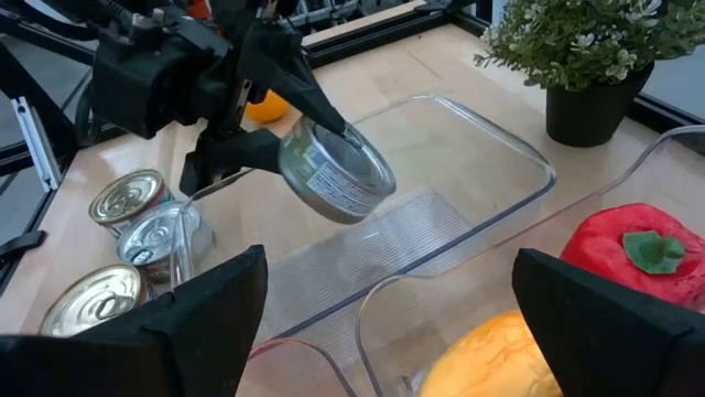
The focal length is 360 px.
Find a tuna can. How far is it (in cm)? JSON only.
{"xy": [336, 171], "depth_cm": 21.8}
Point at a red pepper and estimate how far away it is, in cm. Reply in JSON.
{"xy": [632, 244], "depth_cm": 19.8}
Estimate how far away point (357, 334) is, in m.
0.276
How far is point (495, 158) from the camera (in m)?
0.386
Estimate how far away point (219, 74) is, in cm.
23.4
